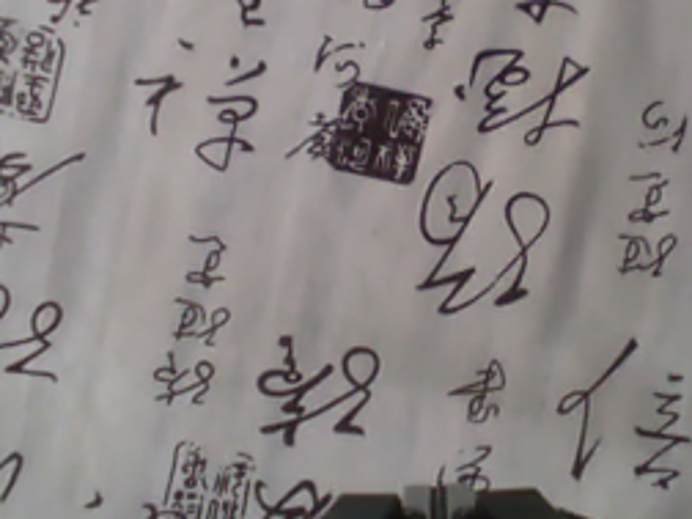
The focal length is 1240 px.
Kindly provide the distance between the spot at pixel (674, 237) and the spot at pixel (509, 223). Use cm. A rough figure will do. 6 cm
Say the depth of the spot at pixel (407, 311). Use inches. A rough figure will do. That's 17 in.
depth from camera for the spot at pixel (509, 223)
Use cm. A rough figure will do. I'd say 41 cm.
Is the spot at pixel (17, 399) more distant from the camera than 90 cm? no
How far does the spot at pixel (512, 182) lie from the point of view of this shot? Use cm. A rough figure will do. It's about 41 cm away.
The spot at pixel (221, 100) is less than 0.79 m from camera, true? yes
